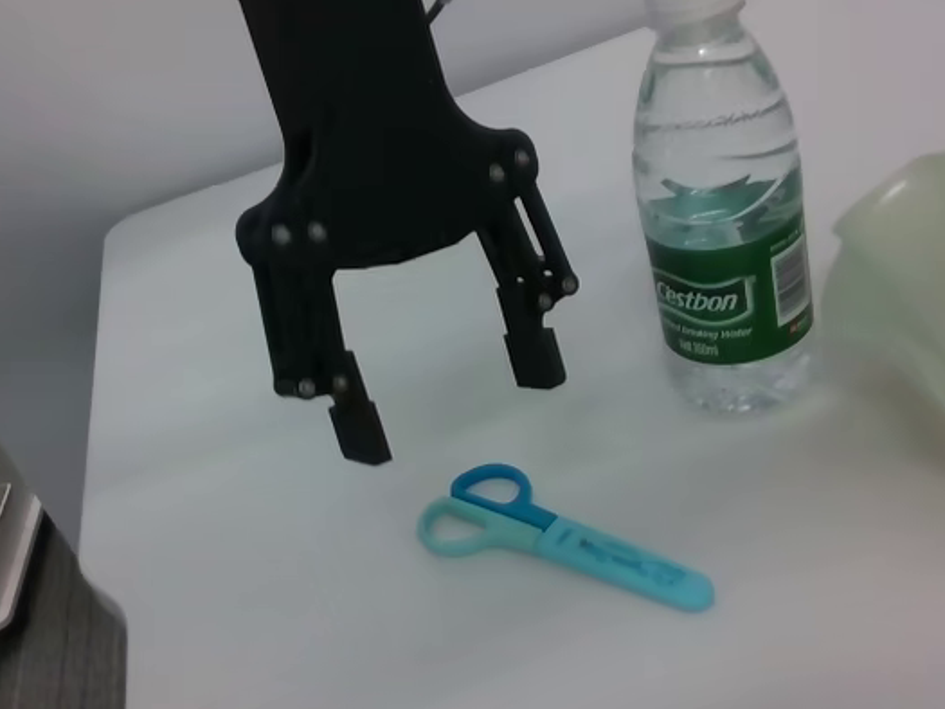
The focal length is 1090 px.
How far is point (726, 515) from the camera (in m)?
0.405
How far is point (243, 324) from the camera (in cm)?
62.5
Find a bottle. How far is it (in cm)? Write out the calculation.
Pixel: (726, 191)
Opposite edges: (636, 189), (801, 175)
Span in pixels = √((801 - 636)² + (189 - 175)²) = 166 px
Actual span ≈ 5.8 cm
Depth = focal length × actual span / span in pixels = 1090 × 5.8 / 166 = 38.1 cm
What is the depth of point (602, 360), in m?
0.504
